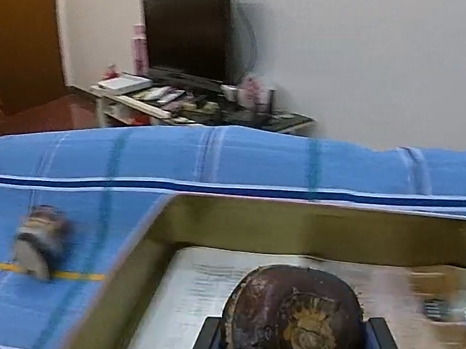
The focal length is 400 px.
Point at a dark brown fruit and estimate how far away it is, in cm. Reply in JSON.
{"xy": [296, 331], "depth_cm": 10.3}
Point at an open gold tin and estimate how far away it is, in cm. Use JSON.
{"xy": [320, 212], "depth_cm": 23.7}
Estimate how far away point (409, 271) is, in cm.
25.0
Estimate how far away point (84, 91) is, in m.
3.516
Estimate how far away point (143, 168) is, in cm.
28.7
